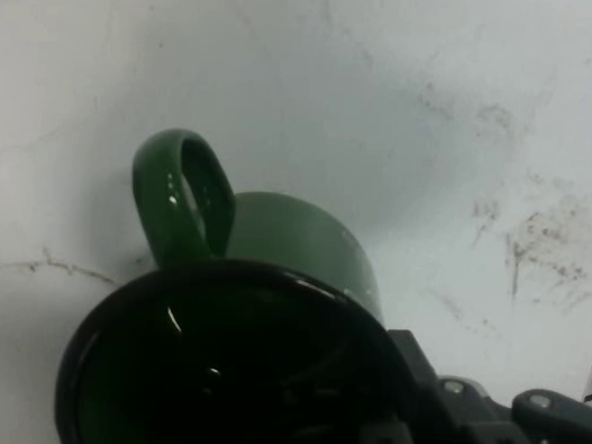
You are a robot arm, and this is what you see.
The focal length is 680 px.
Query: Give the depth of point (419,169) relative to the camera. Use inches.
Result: Somewhere near 9.6 in.
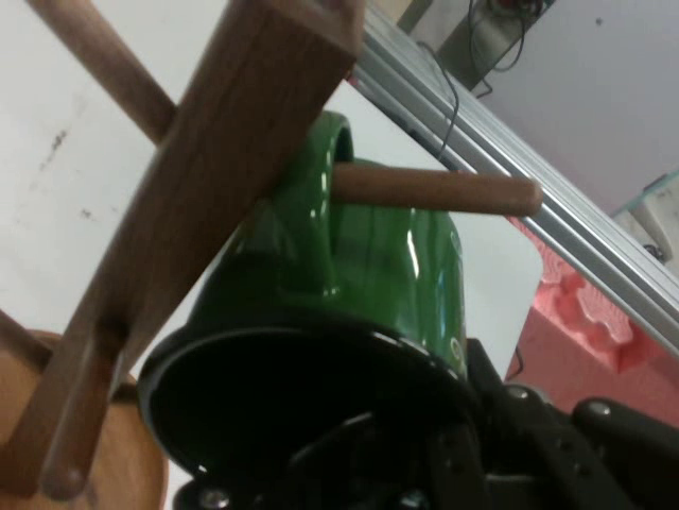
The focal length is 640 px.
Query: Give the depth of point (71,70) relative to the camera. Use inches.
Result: Somewhere near 19.3 in.
